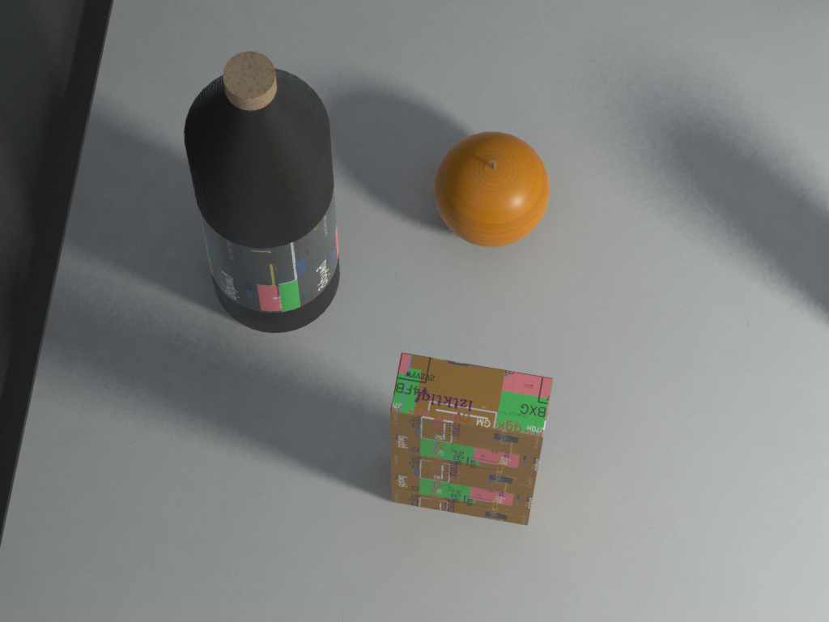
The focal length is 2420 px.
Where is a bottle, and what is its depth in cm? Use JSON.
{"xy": [265, 193], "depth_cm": 143.6}
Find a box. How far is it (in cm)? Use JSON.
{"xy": [466, 437], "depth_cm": 145.3}
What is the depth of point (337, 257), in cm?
163.2
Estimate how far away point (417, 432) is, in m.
1.460
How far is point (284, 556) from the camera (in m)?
1.601
